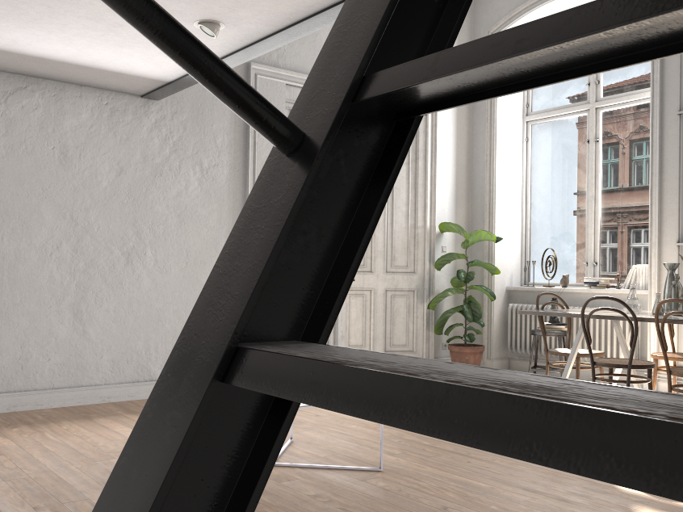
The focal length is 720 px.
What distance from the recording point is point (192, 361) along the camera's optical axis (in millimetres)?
527

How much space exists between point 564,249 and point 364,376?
25.8 ft

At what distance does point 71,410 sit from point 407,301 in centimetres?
376

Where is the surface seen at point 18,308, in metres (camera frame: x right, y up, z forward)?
(-2.37, -0.38, 5.22)

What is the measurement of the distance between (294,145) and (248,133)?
19.6 feet

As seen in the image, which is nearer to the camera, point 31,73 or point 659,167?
point 31,73

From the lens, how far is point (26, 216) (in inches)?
207

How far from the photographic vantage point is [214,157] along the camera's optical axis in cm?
624

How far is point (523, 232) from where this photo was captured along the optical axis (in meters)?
8.25

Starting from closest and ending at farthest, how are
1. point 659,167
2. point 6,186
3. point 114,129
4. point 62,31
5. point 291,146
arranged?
1. point 291,146
2. point 62,31
3. point 6,186
4. point 114,129
5. point 659,167

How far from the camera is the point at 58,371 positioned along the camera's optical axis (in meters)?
5.39

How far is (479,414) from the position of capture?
0.33 m

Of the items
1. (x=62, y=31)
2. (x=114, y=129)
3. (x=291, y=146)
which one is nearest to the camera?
(x=291, y=146)

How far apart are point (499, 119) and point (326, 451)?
5.08 m

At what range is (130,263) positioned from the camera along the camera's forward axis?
5749 millimetres

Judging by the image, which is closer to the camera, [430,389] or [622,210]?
[430,389]

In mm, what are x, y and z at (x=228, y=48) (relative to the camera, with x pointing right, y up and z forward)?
(-721, 1321, 4567)

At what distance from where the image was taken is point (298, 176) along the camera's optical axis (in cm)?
56

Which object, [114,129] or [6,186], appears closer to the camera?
[6,186]

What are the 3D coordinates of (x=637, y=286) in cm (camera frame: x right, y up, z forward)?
(286, -29, 695)

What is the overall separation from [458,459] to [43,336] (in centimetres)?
321

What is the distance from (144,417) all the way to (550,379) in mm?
312

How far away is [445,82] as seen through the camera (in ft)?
1.77
